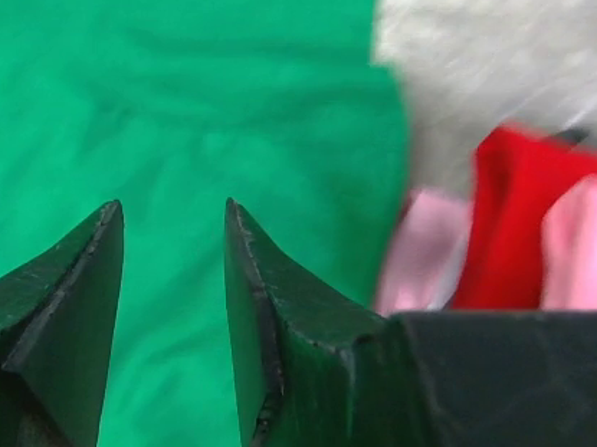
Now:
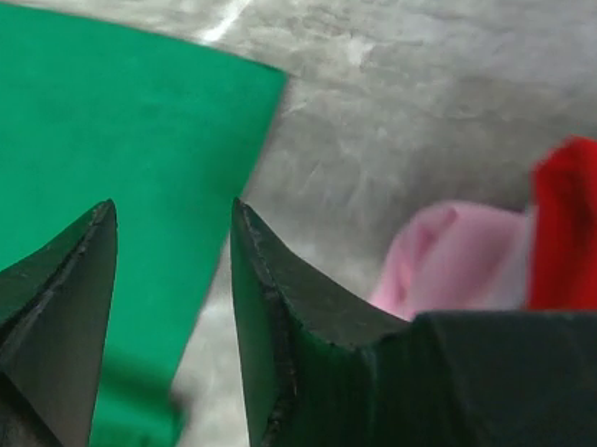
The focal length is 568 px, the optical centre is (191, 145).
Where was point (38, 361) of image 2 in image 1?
on the gripper
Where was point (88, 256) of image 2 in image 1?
on the gripper
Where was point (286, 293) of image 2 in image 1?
on the gripper
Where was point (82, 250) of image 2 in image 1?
on the gripper
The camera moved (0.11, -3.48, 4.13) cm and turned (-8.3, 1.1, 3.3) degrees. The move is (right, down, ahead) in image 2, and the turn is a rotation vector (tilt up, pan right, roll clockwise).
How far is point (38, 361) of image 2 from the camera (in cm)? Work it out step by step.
In image 1: it moves with the camera, so can't triangulate
Depth by eye ~ 7.7 cm
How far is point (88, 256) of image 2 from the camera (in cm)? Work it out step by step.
In image 1: it moves with the camera, so can't triangulate
Depth by eye ~ 11.0 cm
